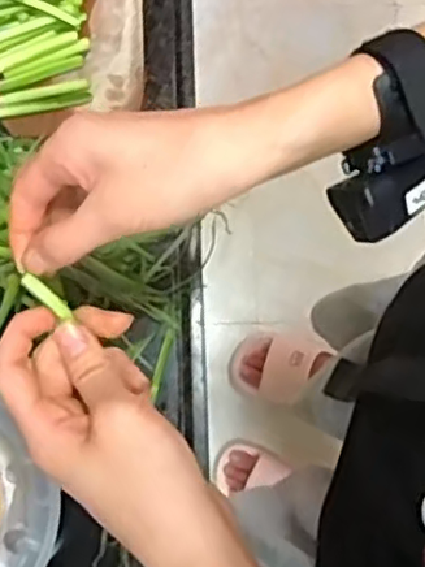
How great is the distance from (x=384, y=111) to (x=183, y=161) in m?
0.090

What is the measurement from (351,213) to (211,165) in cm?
9.0

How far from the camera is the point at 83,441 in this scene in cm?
33.2

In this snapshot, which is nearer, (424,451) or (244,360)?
(424,451)

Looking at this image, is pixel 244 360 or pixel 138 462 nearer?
pixel 138 462

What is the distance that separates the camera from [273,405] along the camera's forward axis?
124.0 centimetres

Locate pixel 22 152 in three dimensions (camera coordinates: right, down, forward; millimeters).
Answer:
(-126, -86, 500)

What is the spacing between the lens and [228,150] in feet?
1.041

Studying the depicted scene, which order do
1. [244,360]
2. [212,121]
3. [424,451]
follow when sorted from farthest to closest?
[244,360]
[424,451]
[212,121]

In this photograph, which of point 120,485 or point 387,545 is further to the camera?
point 387,545

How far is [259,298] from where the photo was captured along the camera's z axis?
4.165 feet

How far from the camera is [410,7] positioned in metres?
1.446

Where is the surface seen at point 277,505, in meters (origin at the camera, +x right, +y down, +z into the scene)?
(0.054, 0.186, 0.713)

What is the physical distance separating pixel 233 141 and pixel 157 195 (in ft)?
0.126

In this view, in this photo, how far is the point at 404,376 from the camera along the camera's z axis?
0.438 metres

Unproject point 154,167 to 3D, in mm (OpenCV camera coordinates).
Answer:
(-24, -49, 317)

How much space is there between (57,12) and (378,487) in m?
0.349

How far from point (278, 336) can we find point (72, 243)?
3.134ft

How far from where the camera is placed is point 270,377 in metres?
1.225

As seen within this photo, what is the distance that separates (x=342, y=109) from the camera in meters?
0.323

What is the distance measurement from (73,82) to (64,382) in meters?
0.234

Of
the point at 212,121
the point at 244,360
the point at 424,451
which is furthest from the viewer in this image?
the point at 244,360

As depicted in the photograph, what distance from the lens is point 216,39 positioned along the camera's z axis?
139.1 cm
